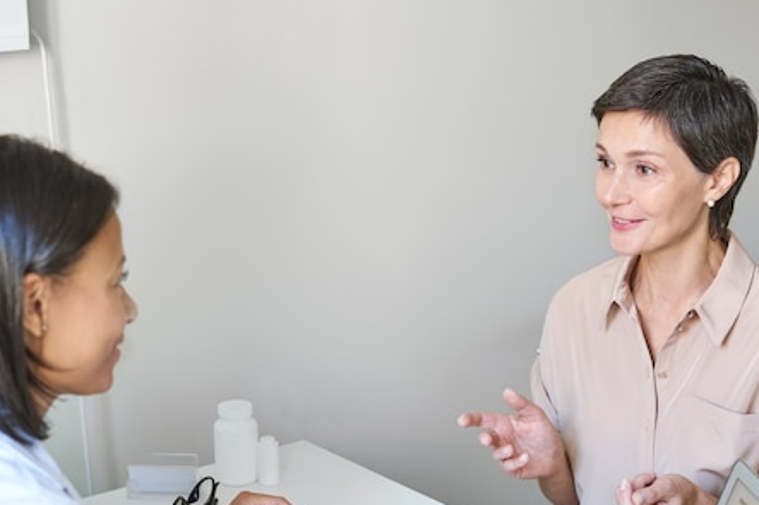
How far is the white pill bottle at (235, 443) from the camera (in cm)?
182.2
